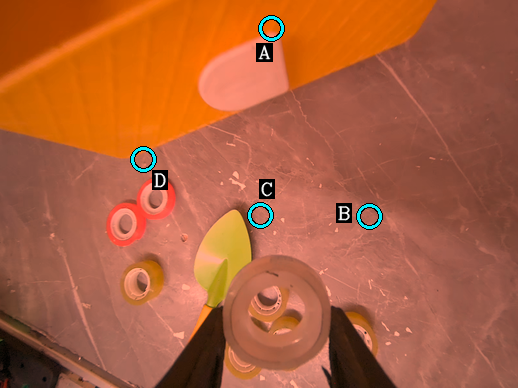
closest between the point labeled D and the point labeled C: The point labeled C.
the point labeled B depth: 0.247 metres.
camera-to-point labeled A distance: 0.079 metres.
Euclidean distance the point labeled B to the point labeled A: 0.225 metres.
